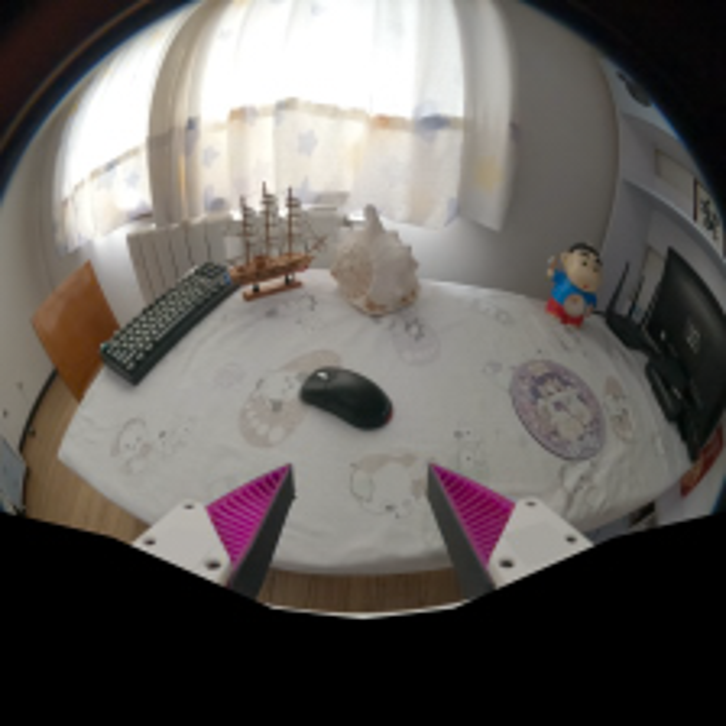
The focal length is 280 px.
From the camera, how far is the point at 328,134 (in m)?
0.601

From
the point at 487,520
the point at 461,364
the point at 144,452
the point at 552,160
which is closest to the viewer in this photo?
the point at 487,520

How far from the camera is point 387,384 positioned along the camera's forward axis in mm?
416

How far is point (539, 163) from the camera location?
1.826 ft

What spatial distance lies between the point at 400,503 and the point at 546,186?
93.2 cm

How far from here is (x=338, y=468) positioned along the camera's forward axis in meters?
0.312

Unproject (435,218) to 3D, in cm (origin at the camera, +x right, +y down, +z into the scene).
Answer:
(18.8, -37.1, 65.2)

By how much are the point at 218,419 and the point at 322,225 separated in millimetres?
613

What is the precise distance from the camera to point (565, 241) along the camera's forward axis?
0.714m

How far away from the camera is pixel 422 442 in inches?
13.65

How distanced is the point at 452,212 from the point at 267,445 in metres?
0.718

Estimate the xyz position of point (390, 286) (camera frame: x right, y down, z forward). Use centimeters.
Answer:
(5.1, -14.0, 51.5)

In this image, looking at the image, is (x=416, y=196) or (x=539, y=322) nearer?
(x=539, y=322)

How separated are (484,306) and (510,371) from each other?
21.2cm

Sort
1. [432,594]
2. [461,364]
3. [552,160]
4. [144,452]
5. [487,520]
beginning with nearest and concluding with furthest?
1. [487,520]
2. [144,452]
3. [461,364]
4. [552,160]
5. [432,594]

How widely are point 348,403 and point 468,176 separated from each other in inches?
28.94

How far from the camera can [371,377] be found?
42.3 cm

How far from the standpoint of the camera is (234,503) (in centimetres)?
10.3

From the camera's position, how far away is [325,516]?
267mm

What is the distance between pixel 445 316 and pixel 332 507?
0.433 meters

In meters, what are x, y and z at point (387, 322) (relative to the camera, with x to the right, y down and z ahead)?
(0.045, -0.074, 0.527)

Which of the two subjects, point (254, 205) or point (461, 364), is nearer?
point (461, 364)

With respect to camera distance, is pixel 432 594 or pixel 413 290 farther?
pixel 432 594
